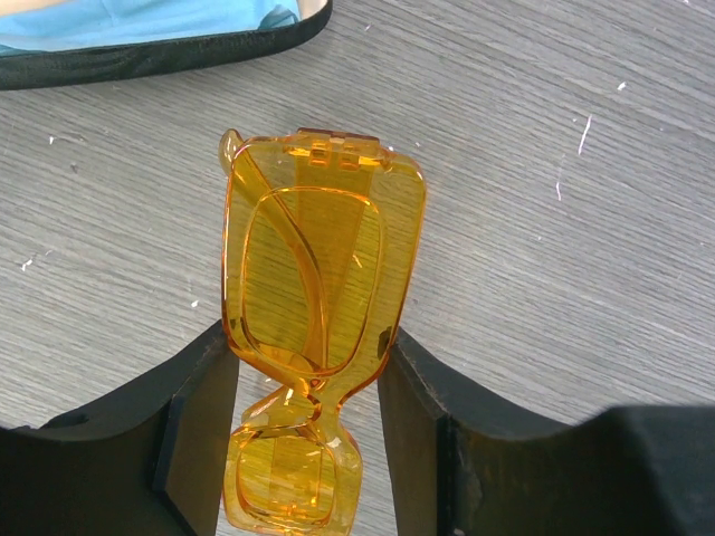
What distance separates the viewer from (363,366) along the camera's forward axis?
128 millimetres

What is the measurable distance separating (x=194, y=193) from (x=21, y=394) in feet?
0.421

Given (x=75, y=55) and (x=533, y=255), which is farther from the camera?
(x=533, y=255)

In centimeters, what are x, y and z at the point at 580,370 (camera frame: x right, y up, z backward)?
(10.6, -4.9, -23.9)

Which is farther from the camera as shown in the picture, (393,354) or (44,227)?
(44,227)

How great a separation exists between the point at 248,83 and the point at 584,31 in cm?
14.6

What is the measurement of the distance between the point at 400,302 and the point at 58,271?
16.9 cm

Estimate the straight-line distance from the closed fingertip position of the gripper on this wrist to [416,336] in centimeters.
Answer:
9.2

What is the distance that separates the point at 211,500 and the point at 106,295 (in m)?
0.138

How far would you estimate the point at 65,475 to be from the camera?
0.150 ft

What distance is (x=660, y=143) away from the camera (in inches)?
8.90

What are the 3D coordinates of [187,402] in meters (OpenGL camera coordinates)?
(-0.032, -0.025, -0.086)

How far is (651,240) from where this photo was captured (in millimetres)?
233

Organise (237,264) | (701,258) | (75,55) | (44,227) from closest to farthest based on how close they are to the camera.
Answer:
(237,264), (75,55), (44,227), (701,258)

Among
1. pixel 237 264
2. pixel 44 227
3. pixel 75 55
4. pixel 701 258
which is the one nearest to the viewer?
pixel 237 264

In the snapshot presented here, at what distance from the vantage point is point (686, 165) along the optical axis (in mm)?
229

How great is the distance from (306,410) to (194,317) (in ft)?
0.350

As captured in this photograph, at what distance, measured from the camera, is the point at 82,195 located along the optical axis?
205mm

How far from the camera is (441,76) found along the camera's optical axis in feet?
0.697

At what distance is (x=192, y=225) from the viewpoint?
211mm

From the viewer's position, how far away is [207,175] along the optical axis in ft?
0.685

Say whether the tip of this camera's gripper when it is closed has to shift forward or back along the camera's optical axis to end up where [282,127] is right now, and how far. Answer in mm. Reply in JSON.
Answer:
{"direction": "forward", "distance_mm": 61}

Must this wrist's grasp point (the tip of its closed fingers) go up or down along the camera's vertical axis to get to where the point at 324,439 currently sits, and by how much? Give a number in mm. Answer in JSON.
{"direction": "down", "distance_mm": 28}

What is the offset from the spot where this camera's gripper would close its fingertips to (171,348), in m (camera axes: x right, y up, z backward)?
(-0.071, -0.018, -0.070)

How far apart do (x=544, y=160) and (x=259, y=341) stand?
0.159m

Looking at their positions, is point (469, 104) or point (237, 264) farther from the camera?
point (469, 104)

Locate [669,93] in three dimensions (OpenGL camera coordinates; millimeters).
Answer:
(136, 76, -223)
